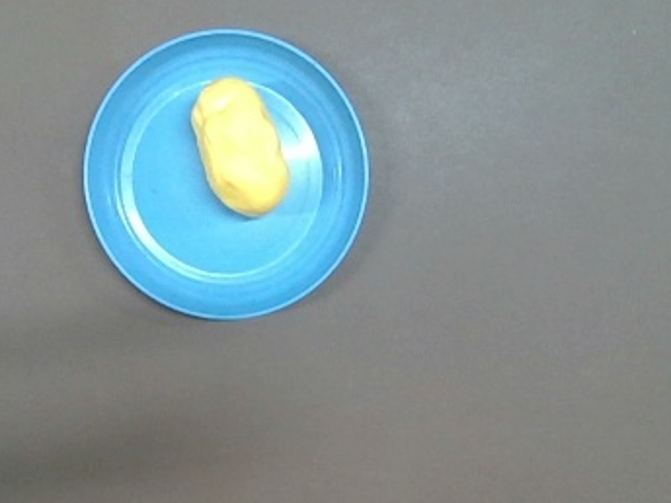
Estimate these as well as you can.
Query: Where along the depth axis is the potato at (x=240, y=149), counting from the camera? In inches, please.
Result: About 19.8 inches from the camera.
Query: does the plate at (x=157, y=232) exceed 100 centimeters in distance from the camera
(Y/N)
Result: N
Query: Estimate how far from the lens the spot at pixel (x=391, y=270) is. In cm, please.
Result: Close to 56.3 centimeters.
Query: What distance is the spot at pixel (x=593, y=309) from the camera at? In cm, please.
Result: The camera is 57.9 centimeters from the spot at pixel (x=593, y=309).
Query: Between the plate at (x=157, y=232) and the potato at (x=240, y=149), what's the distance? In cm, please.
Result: It's about 9.2 centimeters.
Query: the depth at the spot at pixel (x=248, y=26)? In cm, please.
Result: I'd say 54.4 centimeters.
